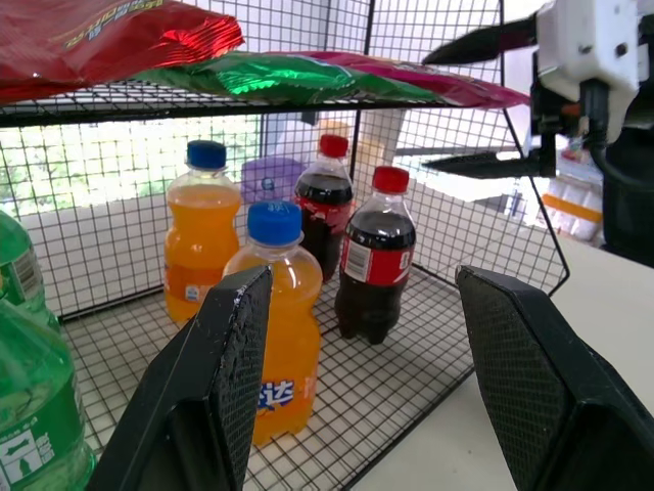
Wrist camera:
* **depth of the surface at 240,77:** 0.15 m
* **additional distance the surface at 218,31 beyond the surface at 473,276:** 0.05 m
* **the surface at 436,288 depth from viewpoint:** 0.45 m
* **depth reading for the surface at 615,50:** 0.19 m
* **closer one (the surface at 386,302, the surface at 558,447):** The surface at 558,447
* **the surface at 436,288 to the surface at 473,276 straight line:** 0.37 m
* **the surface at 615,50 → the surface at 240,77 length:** 0.17 m
